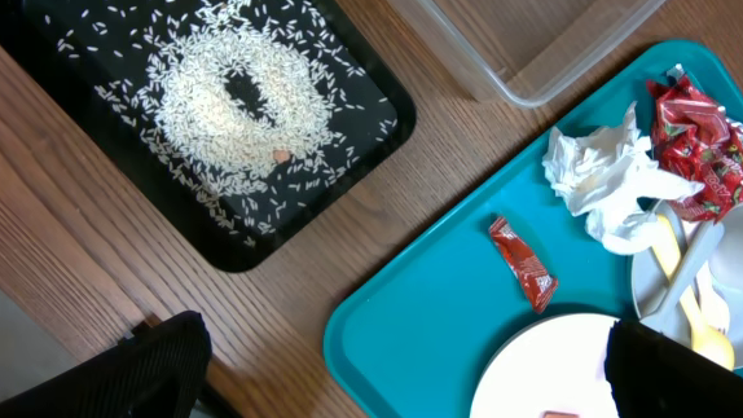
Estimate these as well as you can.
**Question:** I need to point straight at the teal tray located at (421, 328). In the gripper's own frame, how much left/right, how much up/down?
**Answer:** 11 millimeters to the right; 194 millimeters down

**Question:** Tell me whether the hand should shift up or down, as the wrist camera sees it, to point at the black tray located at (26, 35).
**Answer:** Up

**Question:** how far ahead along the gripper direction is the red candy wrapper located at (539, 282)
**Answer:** Approx. 207 millimeters

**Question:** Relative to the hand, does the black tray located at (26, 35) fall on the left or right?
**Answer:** Left

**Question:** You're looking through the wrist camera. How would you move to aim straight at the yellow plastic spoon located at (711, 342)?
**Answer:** 262 millimeters to the right; 208 millimeters down

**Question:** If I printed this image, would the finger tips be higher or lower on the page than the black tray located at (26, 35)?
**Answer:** Lower

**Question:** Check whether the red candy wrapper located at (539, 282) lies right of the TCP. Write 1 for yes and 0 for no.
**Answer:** 1

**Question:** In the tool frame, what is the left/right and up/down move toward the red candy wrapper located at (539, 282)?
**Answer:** 108 millimeters to the right; 153 millimeters down

